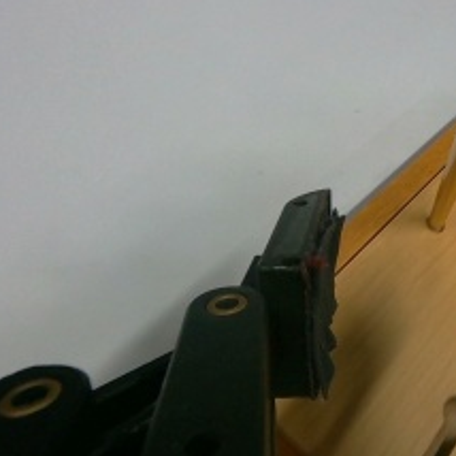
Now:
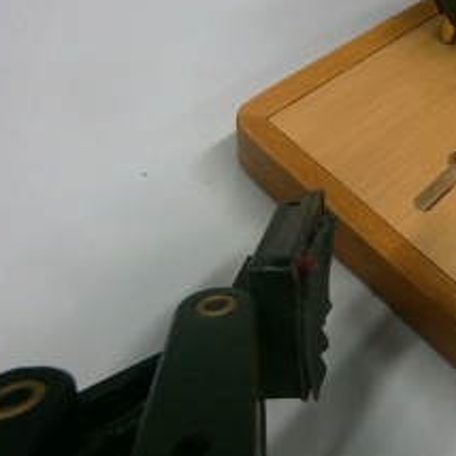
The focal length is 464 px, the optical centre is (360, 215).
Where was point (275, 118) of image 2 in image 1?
hidden
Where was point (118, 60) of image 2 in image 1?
[50, 263]
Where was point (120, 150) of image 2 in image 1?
hidden
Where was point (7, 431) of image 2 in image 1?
on the gripper
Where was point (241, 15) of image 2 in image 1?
[199, 180]
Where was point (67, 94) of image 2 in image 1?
out of view
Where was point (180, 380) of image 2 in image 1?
on the gripper
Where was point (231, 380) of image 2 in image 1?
on the gripper
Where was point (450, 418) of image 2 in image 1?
out of view
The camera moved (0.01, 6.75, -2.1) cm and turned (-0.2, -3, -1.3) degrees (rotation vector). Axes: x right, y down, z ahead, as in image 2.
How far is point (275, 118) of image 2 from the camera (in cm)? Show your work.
Match in image 1: hidden, so can't triangulate
Depth ≈ 13.7 cm
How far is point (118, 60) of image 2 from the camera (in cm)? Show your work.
Match in image 1: (50, 263)
Lens distortion: small
Corrected for the turn = (50, 263) rotated by (0.2, 3, 1.3) degrees = (83, 253)
Disparity in y = 253 − 60 = 193 px
Pixels from centre = 253 − 215 = 38 px
Depth = (focal length × move down − pixels from centre × move ahead) ÷ disparity = (464 × 6.75 − 38 × (-2.1)) ÷ 193 = (3132 − (-79.8)) ÷ 193 = 3211.8 ÷ 193 = 16.6 cm
